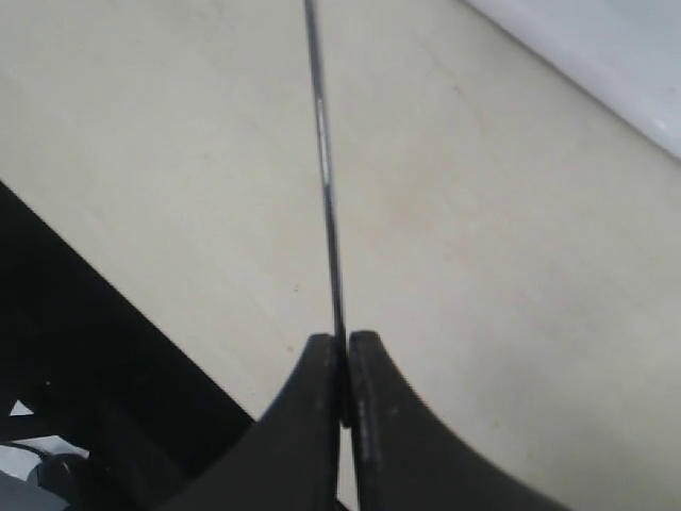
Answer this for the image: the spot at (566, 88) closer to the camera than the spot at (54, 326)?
Yes.
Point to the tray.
(616, 53)
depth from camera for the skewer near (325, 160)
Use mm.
176 mm.
